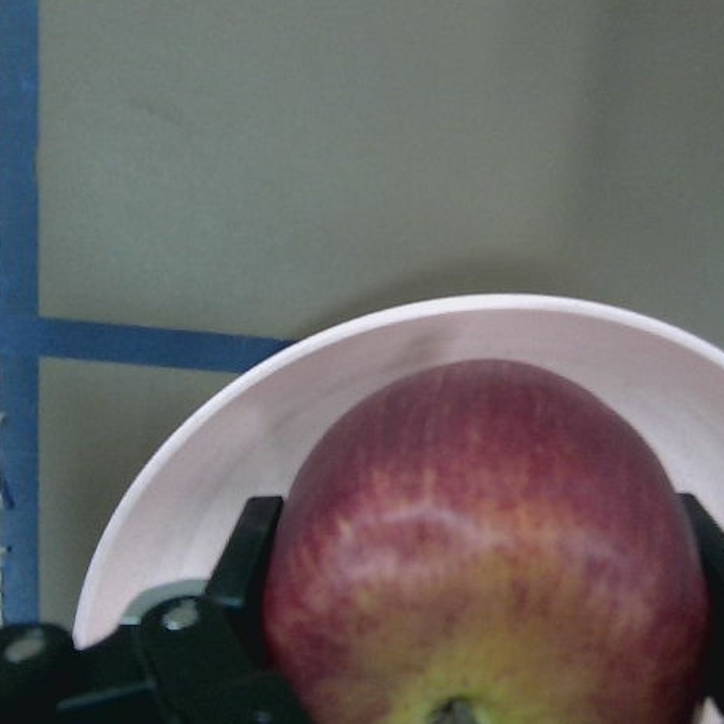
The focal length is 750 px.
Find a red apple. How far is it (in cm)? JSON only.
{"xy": [486, 566], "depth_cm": 10.7}
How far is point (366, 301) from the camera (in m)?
0.185
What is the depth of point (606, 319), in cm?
16.0
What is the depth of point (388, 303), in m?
0.185
